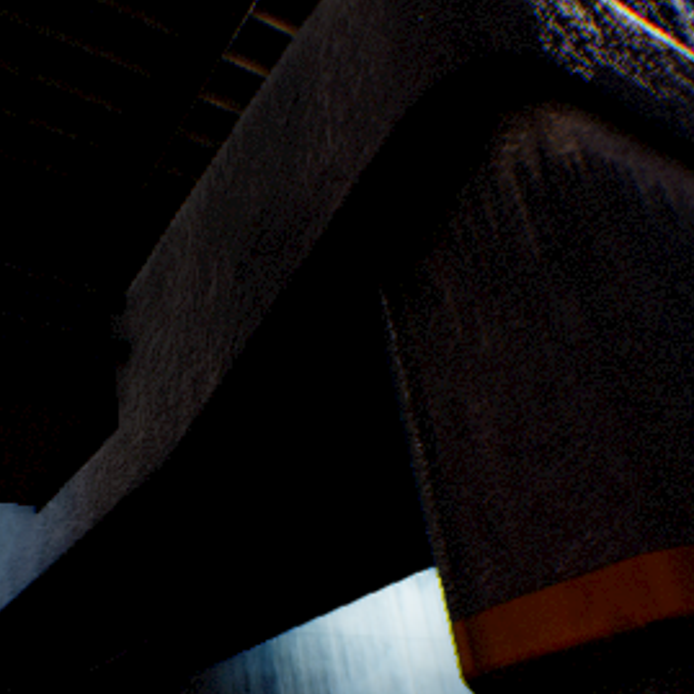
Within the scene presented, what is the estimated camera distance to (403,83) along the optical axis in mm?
5412

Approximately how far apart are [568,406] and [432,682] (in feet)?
41.9

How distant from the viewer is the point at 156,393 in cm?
700

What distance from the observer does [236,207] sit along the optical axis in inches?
260

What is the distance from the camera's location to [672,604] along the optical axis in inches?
156

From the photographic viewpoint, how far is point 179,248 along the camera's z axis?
23.6ft

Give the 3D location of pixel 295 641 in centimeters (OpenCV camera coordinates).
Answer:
(-87, 526, 1411)

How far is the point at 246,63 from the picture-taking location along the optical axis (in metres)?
6.98

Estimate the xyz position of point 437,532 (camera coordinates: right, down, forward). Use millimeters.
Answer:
(524, 1141, 5022)

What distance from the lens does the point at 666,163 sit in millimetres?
6271

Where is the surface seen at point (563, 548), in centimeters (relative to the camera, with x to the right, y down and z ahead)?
(107, 106, 438)

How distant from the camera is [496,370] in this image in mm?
5021

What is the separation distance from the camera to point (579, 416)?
455 centimetres
